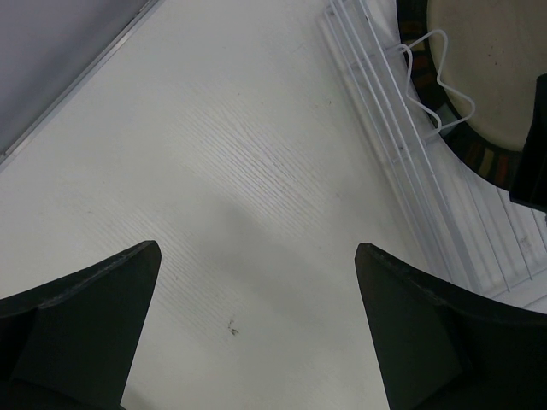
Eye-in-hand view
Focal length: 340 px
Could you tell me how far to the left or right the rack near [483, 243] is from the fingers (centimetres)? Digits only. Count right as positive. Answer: 25.5
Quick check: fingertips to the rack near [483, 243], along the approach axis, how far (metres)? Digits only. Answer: 0.137
